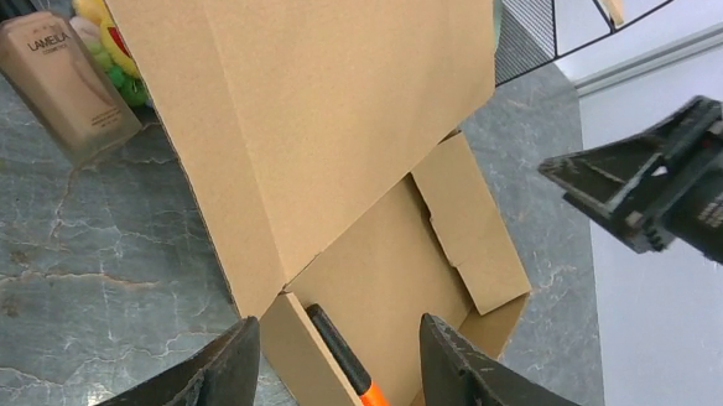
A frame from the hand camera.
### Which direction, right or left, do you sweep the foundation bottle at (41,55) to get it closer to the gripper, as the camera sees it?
right

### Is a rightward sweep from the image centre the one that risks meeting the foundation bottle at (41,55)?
no

